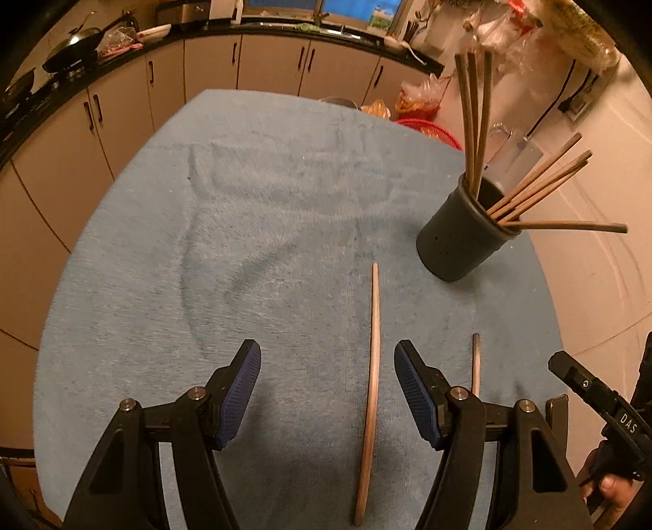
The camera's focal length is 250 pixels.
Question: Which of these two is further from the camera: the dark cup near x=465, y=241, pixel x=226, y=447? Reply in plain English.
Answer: Farther: the dark cup near x=465, y=241

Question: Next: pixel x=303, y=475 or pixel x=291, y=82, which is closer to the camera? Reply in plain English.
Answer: That would be pixel x=303, y=475.

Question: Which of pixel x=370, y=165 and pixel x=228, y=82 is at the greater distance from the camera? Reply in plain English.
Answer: Farther: pixel x=228, y=82

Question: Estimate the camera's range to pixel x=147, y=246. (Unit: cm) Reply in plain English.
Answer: That's 19.1 cm.

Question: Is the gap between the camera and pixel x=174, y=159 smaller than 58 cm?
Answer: Yep.

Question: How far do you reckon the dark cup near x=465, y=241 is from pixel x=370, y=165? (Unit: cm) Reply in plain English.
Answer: Best guess: 18.4 cm.

